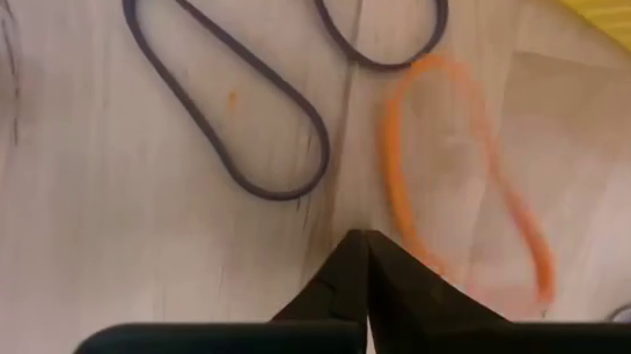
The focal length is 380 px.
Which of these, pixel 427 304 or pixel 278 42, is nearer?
pixel 427 304

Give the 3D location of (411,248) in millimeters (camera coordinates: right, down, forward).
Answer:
(28, 21, 108)

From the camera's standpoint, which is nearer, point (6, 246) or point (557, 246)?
point (6, 246)

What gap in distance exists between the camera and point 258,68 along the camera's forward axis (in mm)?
90

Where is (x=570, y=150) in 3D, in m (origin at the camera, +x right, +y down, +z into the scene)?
(0.077, -0.008, 0.110)

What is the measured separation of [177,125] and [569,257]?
12.6 cm

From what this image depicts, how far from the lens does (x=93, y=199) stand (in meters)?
0.090

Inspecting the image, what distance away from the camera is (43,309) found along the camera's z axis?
9.4cm

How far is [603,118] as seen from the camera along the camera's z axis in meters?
0.109

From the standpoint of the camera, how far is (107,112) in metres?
0.087

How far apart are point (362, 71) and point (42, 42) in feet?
0.232

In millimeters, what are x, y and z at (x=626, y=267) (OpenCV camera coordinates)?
(109, 32, 124)

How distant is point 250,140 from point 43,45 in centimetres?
4.7

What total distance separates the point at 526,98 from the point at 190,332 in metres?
0.105

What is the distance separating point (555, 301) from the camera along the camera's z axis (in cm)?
12.2

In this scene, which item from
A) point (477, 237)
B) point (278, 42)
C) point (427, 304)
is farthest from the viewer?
point (477, 237)

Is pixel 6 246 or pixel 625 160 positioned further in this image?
pixel 625 160

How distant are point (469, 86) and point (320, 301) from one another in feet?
0.233

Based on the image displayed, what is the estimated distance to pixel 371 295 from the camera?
0.291ft

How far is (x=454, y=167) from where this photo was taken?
104 millimetres

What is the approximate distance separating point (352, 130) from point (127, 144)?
54 mm

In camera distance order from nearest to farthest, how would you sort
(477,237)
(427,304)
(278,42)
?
(427,304)
(278,42)
(477,237)

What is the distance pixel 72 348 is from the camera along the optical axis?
98 millimetres
